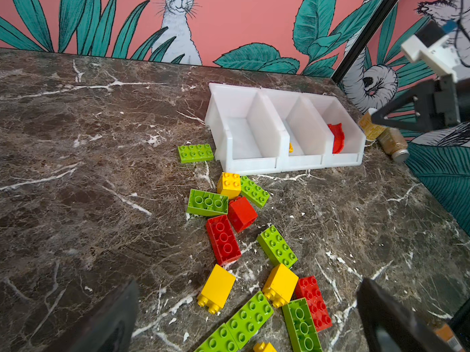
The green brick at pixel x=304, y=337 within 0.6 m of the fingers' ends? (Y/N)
Y
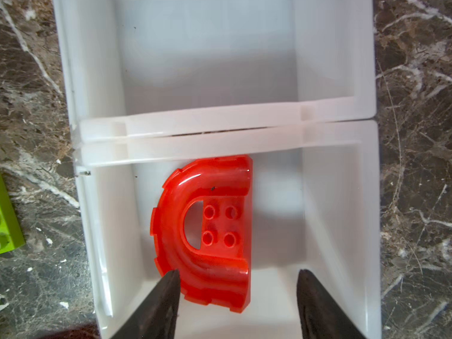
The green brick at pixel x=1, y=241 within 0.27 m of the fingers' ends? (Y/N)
Y
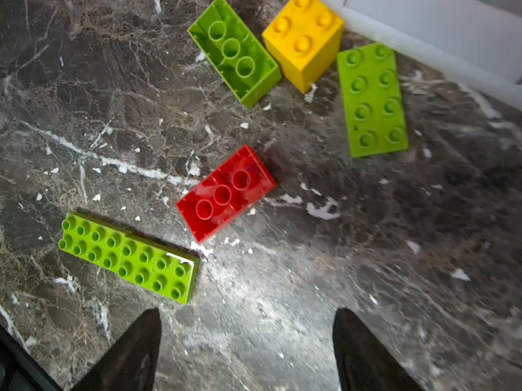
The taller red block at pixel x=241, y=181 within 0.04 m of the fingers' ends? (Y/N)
N
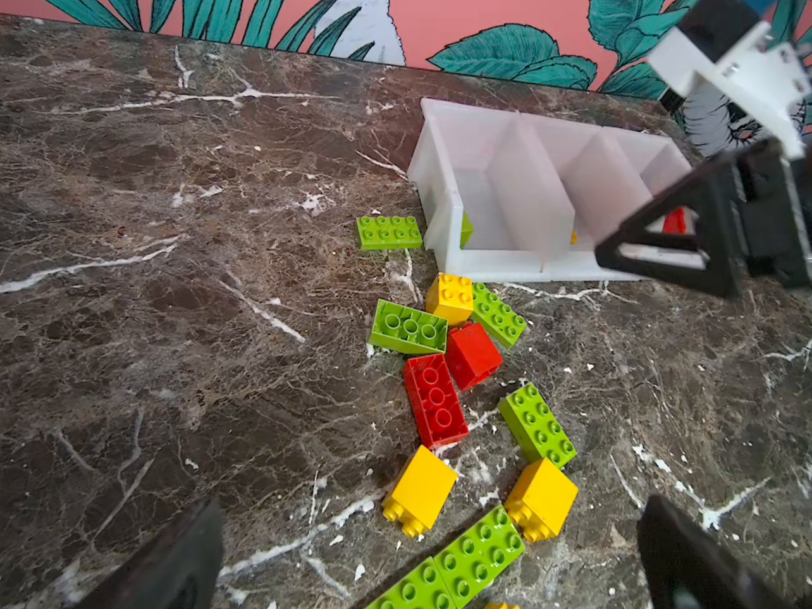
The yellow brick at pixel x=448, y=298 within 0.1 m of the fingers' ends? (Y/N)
N
